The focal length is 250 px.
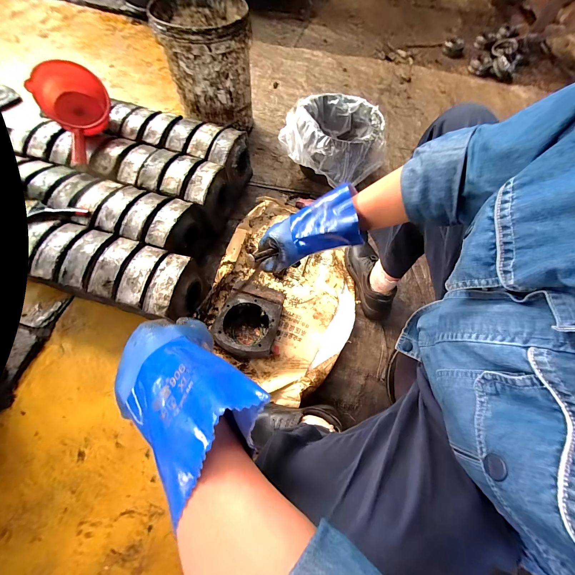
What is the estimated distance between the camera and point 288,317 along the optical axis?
711mm

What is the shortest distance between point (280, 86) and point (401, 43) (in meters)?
0.59

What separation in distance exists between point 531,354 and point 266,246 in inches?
14.82

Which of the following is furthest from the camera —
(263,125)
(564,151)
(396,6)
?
(396,6)

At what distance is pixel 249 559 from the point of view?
0.14 meters

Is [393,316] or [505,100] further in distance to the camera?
[505,100]

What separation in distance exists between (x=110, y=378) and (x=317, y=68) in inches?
55.00

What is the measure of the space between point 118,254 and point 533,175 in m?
0.71

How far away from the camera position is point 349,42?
3.730 feet

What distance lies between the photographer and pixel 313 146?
30.40 inches

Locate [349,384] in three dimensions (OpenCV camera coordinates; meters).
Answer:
(0.163, 0.258, 0.662)

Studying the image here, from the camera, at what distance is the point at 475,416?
0.650ft

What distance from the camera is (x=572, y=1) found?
3.607 ft

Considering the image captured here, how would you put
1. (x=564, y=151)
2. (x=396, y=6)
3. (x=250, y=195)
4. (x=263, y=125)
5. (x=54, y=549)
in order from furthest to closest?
(x=396, y=6)
(x=263, y=125)
(x=250, y=195)
(x=54, y=549)
(x=564, y=151)

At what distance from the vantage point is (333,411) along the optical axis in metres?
0.59

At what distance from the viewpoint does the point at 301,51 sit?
43.98 inches

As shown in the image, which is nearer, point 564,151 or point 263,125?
point 564,151

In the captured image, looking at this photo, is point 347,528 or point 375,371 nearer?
point 347,528

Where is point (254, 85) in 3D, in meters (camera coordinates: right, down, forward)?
(-0.138, -0.853, 1.055)

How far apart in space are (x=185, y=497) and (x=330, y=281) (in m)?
0.66

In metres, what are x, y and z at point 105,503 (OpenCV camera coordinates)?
(-0.384, 0.456, 0.526)

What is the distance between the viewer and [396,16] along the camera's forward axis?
115.1cm

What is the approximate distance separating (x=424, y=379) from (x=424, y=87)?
49.96 inches
